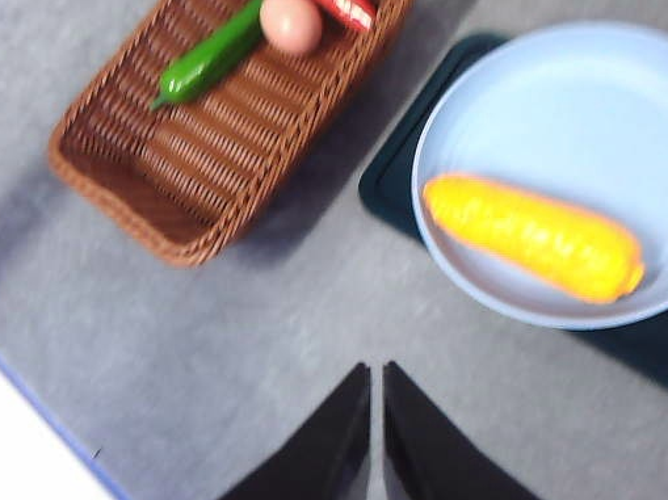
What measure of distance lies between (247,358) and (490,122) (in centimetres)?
23.6

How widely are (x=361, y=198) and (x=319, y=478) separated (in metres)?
0.353

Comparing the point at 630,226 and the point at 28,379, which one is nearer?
the point at 630,226

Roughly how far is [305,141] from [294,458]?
12.85 inches

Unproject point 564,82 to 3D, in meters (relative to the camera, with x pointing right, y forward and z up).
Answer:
(0.156, 0.390, 0.114)

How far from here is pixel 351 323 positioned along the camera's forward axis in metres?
0.402

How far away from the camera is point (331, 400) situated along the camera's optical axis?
10.1 cm

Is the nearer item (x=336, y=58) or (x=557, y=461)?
(x=557, y=461)

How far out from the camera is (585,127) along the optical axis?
0.380m

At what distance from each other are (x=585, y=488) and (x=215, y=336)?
0.853 ft

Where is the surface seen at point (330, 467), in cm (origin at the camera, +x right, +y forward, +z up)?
(0.0, 8.0, -2.9)

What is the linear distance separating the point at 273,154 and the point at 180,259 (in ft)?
0.299

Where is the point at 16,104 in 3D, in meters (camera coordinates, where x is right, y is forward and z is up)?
(-0.312, 0.605, 0.144)

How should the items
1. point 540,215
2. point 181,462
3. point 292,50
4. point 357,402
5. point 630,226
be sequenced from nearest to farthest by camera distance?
1. point 357,402
2. point 540,215
3. point 630,226
4. point 181,462
5. point 292,50

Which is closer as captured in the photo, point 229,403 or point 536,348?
point 536,348

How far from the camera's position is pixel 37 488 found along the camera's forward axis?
0.444m

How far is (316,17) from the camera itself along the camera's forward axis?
1.485 ft

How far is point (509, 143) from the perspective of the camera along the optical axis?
1.301ft

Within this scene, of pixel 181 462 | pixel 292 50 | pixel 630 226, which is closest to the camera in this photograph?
pixel 630 226

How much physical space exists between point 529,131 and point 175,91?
27.6cm

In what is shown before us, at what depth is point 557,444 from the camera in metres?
0.334

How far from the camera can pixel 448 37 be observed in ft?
1.484

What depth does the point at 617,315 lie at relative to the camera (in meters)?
0.316
